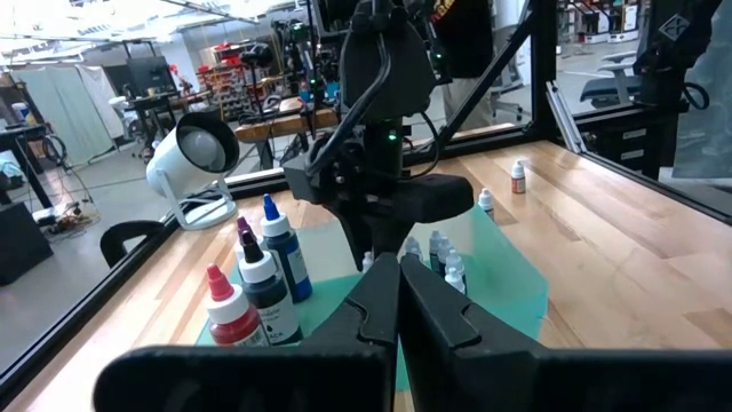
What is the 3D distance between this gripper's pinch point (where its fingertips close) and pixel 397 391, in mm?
185

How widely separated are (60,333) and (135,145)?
4939mm

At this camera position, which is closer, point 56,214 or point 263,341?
point 263,341

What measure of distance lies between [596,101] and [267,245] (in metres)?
3.103

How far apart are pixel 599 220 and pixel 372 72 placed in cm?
36.2

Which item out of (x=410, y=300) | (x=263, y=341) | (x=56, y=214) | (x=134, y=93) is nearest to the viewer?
(x=410, y=300)

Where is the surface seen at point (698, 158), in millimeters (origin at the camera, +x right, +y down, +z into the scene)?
(1720, -268, 1913)

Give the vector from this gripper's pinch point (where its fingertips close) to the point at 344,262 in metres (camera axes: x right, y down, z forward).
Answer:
(-0.038, 0.043, 0.325)

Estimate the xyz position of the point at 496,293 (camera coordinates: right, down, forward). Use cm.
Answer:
(11.6, 7.6, 33.5)

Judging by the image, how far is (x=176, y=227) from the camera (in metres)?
0.688

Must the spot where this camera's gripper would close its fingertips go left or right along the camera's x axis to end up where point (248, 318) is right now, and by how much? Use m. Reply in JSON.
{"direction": "left", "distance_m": 0.094}

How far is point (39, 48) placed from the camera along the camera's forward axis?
3.688 meters

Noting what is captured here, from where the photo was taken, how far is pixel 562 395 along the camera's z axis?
0.036 meters

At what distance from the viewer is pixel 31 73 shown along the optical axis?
3.667 meters

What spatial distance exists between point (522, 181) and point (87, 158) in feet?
15.876

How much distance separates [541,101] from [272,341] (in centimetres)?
70.9

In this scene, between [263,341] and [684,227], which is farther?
[684,227]

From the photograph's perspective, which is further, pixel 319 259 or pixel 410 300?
pixel 319 259

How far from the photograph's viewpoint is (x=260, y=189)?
0.814m

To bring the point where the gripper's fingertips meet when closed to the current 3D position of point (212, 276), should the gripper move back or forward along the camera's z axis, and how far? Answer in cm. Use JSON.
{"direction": "forward", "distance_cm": 14.0}

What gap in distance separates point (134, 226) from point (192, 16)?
166.27 inches

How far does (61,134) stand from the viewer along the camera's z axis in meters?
3.840

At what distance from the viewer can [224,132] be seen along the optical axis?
665mm

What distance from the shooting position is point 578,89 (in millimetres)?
3070

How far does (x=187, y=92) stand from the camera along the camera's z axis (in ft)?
13.731

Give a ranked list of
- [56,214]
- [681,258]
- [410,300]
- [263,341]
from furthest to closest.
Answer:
1. [56,214]
2. [681,258]
3. [263,341]
4. [410,300]

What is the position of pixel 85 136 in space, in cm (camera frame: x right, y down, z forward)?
(-310.4, -79.9, 400.6)
